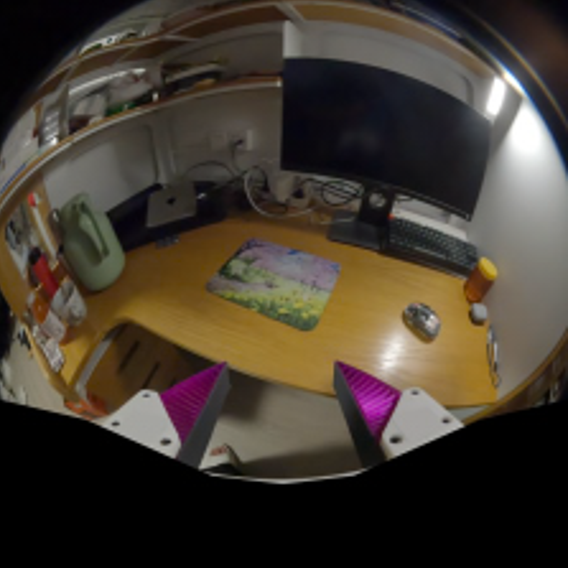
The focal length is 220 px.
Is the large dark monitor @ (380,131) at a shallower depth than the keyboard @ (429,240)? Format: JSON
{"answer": true}

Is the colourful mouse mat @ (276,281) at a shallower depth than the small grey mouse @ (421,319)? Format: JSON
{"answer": false}

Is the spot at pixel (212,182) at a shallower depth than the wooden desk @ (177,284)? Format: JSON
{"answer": false}

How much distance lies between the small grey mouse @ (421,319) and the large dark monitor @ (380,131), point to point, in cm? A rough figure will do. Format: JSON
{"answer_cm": 44}

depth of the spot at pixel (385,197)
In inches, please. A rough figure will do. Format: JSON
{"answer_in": 23}

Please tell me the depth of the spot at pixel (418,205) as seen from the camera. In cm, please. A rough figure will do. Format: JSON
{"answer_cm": 70}

